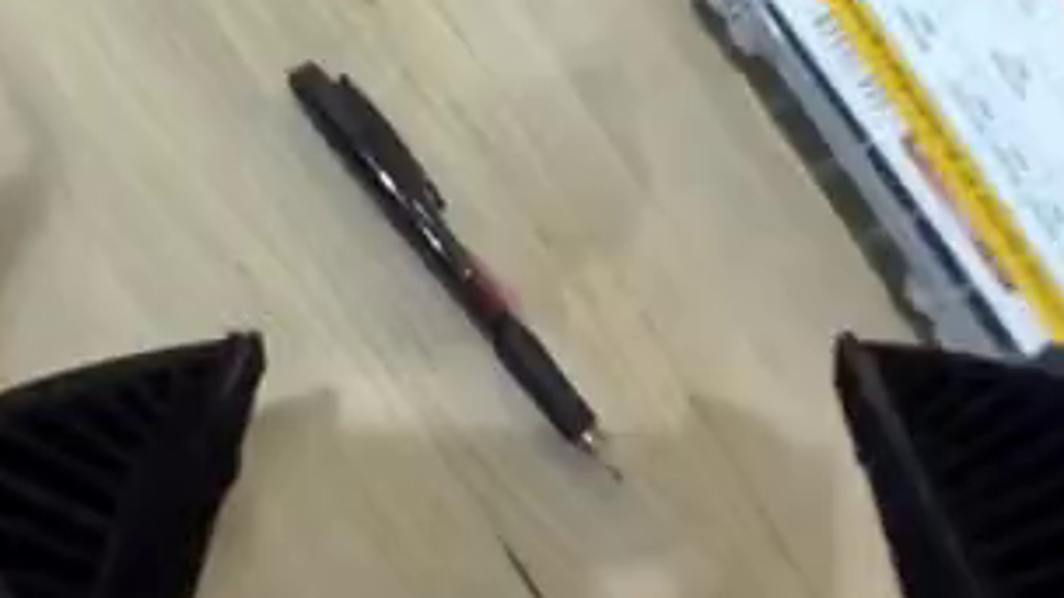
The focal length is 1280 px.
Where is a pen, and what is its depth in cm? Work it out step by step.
Pixel: (355, 127)
Opposite edges: (305, 65), (601, 442)
Size in the image = √((601 - 305)² + (442 - 65)²) = 479 px
Actual size ≈ 13.3 cm
Depth = focal length × actual size / size in the image = 1280 × 13.3 / 479 = 35.5 cm
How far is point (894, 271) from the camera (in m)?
0.378
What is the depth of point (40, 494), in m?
0.141
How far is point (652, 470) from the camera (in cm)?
36.2
